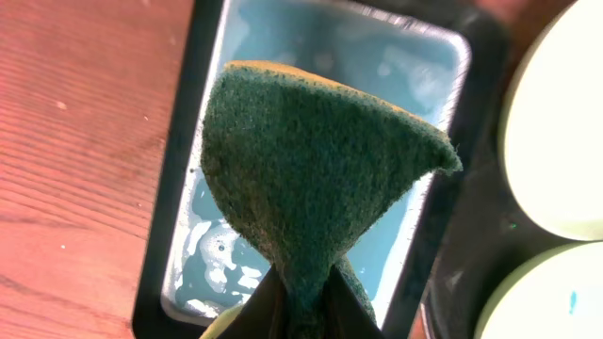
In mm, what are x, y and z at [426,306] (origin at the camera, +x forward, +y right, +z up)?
(241, 97, -108)

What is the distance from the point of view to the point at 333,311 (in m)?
0.065

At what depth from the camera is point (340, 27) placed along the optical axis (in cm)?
20.9

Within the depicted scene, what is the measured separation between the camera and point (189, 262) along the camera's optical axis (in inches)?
9.00

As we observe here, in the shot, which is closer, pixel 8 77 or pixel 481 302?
pixel 8 77

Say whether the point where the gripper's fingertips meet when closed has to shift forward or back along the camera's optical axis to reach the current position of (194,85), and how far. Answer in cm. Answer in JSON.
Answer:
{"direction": "forward", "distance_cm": 10.7}

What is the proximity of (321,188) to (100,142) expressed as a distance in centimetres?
21.2

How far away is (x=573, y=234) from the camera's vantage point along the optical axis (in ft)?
0.746

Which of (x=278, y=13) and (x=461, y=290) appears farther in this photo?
(x=461, y=290)

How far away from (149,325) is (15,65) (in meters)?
0.205

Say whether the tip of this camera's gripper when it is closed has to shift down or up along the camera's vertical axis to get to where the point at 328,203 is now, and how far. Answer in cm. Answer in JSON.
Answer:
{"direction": "up", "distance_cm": 2.5}

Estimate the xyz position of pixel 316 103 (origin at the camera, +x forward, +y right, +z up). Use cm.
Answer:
(7.3, 0.3, 1.6)

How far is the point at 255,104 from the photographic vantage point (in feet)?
0.248

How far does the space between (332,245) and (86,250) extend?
23.7 cm

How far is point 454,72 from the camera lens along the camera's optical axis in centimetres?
21.6

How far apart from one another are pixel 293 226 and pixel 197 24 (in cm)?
17.1

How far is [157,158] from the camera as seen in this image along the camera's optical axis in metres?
0.225

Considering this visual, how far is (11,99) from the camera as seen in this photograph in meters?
0.213

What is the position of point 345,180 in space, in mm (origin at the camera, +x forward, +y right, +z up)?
(76, 10, -2)

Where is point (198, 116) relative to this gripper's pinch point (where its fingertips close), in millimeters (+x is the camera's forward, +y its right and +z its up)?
(115, -72, 71)

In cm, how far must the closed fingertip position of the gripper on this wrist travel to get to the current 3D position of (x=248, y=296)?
15.9

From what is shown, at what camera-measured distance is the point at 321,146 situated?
2.92 inches

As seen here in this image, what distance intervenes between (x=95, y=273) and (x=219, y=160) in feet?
0.738

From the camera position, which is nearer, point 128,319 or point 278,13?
point 278,13
